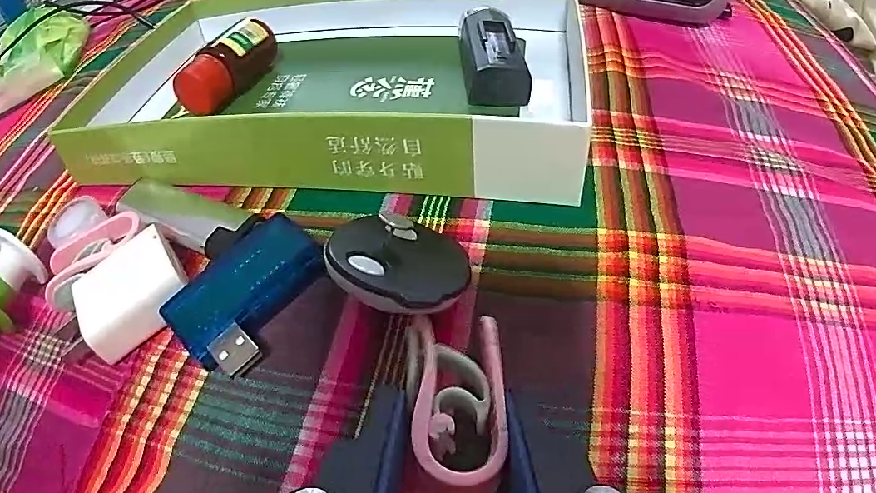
(1) In the camera image, which way should you not move to go from the black round fob toward the red-capped bottle located at 225,65, right or left?
Solution: right
(2) Which direction would be a mistaken instruction for sliding from the black battery located at 494,57 over to the red-capped bottle located at 225,65 in this image, right or left?
Solution: right
(3) If the camera focused exactly on the black round fob, would the red-capped bottle located at 225,65 be blurred because it lies in front of the focus or behind the focus?
Solution: behind the focus
(4) Would the black round fob take up less of the picture if it were relocated to the red-capped bottle located at 225,65's position?
Solution: yes
